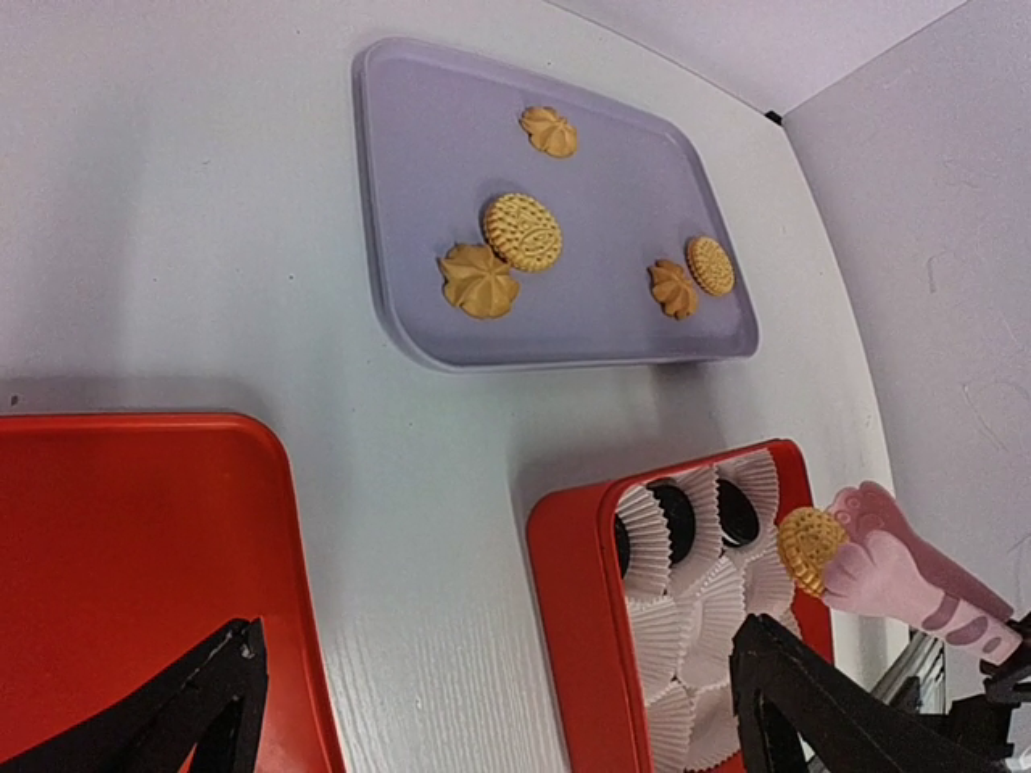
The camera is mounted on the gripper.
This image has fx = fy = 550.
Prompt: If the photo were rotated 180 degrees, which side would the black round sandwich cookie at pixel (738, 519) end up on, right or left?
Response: left

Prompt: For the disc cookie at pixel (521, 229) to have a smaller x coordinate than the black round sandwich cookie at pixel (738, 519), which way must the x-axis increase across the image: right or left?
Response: right

